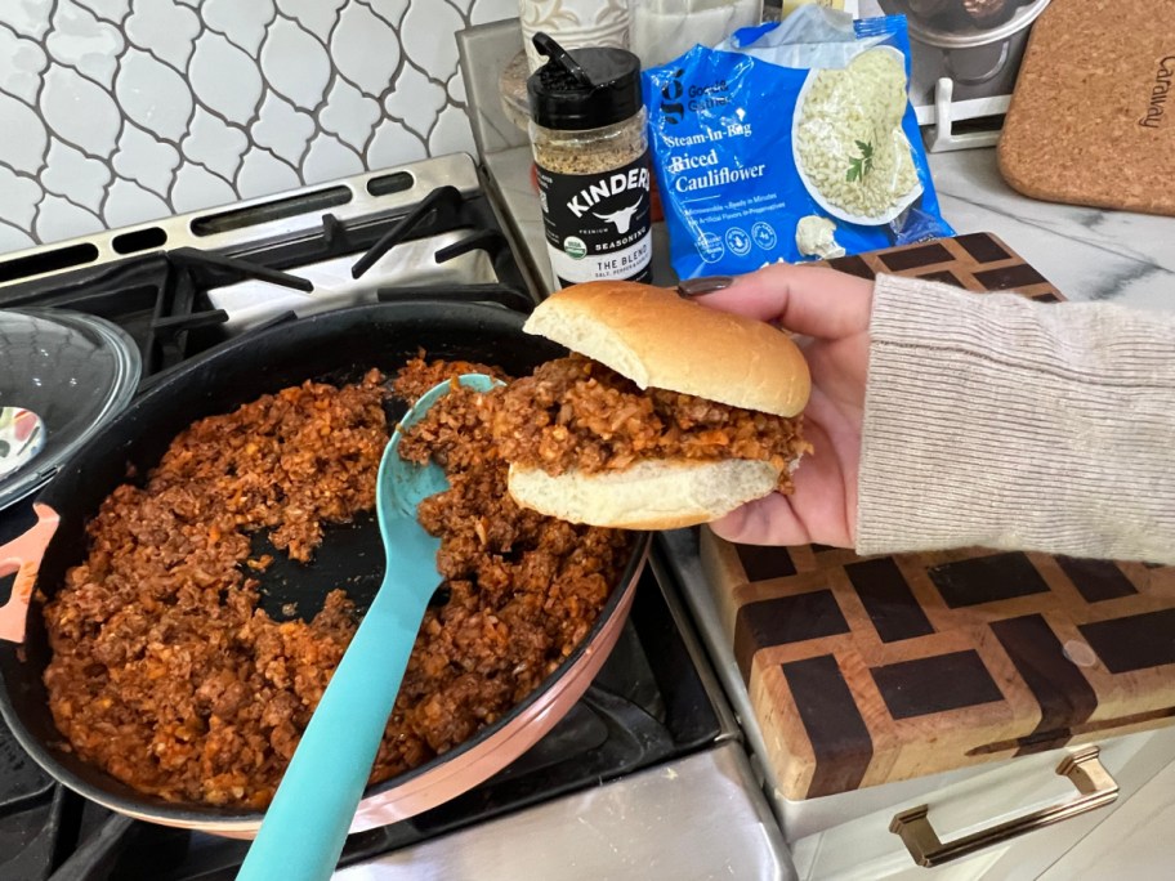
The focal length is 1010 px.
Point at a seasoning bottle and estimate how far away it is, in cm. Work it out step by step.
Pixel: (592, 162)
Endpoints: (579, 49), (604, 278)
Size in the image = √((604 − 579)² + (278 − 49)²) = 230 px
Physical size ≈ 13.1 cm
Distance from the camera = focal length × physical size ÷ size in the image = 1010 × 13.1 ÷ 230 = 57.5 cm
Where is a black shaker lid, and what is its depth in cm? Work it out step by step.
Pixel: (582, 86)
Endpoints: (527, 86), (639, 86)
Size in the image = 639 − 527 = 112 px
Physical size ≈ 6.0 cm
Distance from the camera = focal length × physical size ÷ size in the image = 1010 × 6.0 ÷ 112 = 54.1 cm
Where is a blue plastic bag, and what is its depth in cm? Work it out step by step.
Pixel: (790, 146)
Endpoints: (659, 177), (914, 115)
Size in the image = √((914 − 659)² + (177 − 115)²) = 262 px
Physical size ≈ 17.4 cm
Distance from the camera = focal length × physical size ÷ size in the image = 1010 × 17.4 ÷ 262 = 67.1 cm
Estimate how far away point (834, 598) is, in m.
0.493
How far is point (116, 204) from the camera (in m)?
0.764
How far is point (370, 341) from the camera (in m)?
0.661
